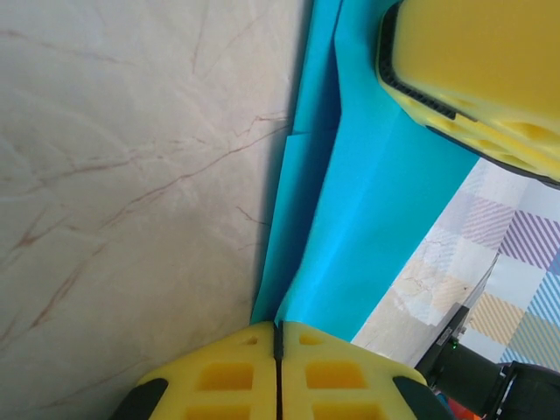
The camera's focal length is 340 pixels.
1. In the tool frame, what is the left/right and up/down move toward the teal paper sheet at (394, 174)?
3.5 cm to the right and 3.7 cm up
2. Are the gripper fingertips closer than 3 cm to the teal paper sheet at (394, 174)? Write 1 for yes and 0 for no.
0
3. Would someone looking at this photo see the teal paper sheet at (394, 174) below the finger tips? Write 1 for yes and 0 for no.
0
